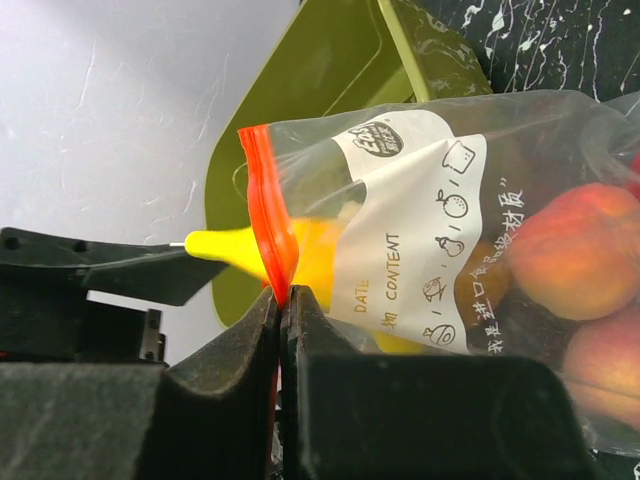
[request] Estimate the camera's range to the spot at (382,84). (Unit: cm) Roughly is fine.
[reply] 54 cm
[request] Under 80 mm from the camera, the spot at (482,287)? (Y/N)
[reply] N
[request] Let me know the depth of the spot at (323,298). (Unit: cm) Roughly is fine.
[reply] 15 cm
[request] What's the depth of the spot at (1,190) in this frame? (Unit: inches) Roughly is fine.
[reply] 23 in
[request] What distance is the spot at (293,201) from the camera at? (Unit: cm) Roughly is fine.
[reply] 15 cm
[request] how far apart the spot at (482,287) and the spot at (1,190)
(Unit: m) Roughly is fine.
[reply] 0.66 m
